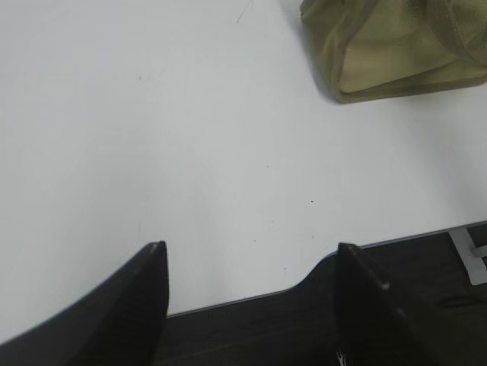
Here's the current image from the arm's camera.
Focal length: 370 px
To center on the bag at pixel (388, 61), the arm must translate right.
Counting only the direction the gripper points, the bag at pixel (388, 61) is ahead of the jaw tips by 29.5 centimeters.
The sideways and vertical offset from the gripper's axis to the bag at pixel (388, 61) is 14.2 centimeters right and 3.9 centimeters up.
